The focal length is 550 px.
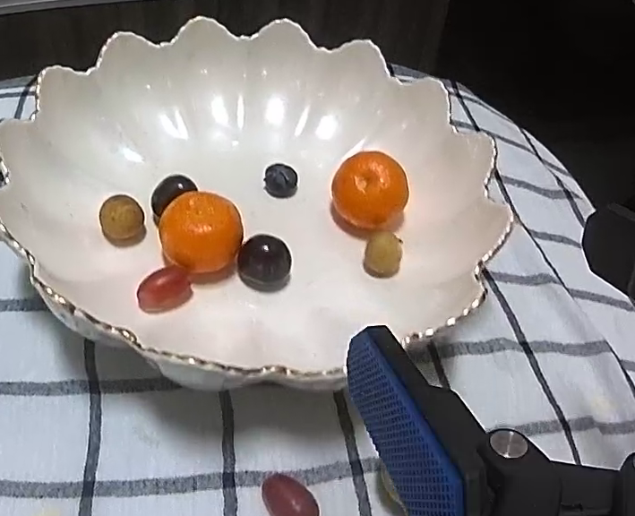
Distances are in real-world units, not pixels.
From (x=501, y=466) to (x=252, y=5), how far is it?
0.82 metres

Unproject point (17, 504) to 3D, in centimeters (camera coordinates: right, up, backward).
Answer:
(-11.9, -11.2, -19.5)

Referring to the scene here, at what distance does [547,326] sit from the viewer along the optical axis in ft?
1.02

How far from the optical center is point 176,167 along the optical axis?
0.35 m

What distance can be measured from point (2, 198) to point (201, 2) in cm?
62.5

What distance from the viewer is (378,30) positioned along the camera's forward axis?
89.3cm

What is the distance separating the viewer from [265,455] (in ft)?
0.79

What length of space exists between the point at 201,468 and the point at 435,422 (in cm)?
16.9

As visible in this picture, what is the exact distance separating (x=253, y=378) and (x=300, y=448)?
64 millimetres

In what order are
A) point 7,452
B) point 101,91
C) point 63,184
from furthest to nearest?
point 101,91 → point 63,184 → point 7,452

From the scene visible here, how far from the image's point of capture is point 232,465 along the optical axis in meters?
0.23

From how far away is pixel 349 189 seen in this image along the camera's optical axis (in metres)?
0.32

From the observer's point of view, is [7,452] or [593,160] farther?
[593,160]

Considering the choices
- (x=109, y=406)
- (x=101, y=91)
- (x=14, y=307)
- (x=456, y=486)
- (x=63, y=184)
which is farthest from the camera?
(x=101, y=91)

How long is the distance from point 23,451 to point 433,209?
0.844ft

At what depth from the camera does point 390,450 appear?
0.10 metres

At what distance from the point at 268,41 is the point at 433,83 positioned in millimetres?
123

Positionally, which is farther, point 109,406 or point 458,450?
point 109,406

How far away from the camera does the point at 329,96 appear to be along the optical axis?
37.8 cm

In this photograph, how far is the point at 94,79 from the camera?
0.32 m

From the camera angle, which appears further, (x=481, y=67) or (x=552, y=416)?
(x=481, y=67)

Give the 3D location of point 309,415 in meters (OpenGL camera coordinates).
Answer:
(-0.001, -0.075, -0.258)

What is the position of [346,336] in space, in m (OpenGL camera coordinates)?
(0.015, -0.039, -0.277)
